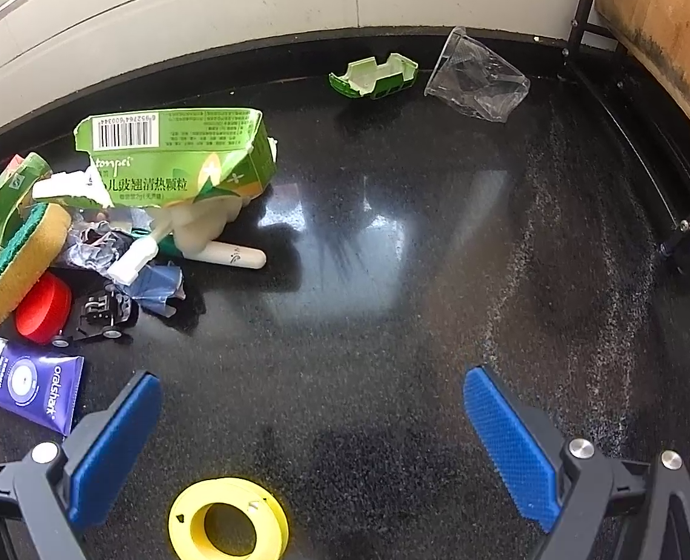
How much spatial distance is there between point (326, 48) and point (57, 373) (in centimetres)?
62.4

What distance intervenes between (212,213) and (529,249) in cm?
37.8

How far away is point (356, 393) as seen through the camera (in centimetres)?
36.0

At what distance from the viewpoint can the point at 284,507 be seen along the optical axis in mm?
309

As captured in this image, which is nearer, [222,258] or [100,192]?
[100,192]

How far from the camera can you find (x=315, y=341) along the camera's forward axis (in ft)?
1.26

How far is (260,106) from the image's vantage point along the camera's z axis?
0.56 m

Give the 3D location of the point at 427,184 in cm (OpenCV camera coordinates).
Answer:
(11.0, -12.4, 47.2)

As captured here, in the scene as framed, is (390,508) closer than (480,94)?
Yes

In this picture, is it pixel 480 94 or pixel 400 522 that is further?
pixel 480 94

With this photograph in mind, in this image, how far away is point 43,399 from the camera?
1.088ft

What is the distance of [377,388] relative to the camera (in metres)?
0.36

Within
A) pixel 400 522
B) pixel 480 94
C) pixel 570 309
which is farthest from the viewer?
pixel 480 94

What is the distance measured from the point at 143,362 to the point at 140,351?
0.01 m

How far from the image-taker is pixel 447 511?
0.30m

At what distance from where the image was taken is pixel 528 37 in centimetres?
52.9

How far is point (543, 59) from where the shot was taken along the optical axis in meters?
0.55

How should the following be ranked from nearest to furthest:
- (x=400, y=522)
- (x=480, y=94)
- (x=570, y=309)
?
(x=400, y=522), (x=570, y=309), (x=480, y=94)

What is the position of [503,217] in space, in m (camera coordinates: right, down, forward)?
(0.205, -0.078, 0.446)

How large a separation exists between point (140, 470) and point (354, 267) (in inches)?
13.07

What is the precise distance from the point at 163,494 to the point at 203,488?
0.235 feet

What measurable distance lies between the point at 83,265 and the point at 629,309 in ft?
2.30

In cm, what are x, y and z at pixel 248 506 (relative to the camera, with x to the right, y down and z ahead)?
(-8.1, 20.2, 28.0)
